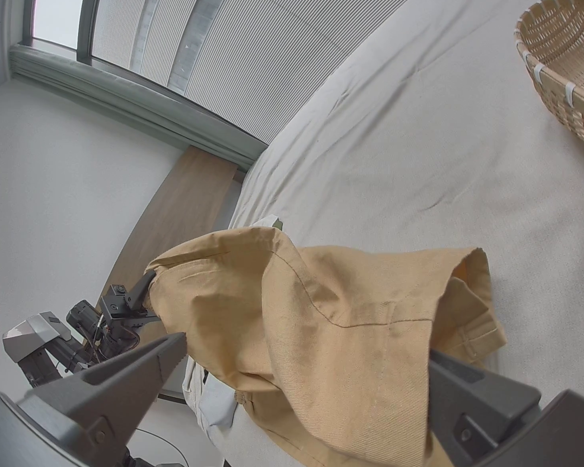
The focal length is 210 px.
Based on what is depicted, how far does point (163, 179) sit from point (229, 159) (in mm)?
479

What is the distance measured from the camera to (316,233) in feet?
1.347

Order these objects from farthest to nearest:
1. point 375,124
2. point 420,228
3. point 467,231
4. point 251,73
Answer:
point 251,73 > point 375,124 > point 420,228 > point 467,231

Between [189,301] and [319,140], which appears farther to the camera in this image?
[319,140]

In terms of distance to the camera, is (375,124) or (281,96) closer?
(375,124)

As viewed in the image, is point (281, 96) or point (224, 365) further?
point (281, 96)

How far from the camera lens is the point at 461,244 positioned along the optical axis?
0.174 meters

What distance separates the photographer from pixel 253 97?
1.119 metres

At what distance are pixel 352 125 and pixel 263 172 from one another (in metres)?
0.651

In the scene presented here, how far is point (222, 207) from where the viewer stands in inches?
53.13

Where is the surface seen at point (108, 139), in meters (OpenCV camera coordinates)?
(-1.243, -0.645, 1.022)

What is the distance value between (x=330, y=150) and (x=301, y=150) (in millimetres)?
213

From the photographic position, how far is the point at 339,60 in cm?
89.1

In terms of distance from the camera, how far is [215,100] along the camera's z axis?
1.151 m

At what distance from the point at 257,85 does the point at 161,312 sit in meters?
1.291

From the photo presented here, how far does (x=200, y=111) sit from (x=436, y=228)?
142.2cm

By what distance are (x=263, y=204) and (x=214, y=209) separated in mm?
572

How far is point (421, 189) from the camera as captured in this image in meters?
0.240

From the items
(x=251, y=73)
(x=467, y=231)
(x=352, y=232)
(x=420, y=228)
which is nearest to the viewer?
(x=467, y=231)

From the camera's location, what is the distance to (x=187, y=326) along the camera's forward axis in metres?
0.194

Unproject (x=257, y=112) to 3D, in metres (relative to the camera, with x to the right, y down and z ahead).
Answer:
(-0.212, -0.777, 1.197)

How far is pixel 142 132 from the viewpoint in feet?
3.938

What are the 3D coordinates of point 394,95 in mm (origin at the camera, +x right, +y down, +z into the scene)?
(215, -284, 355)
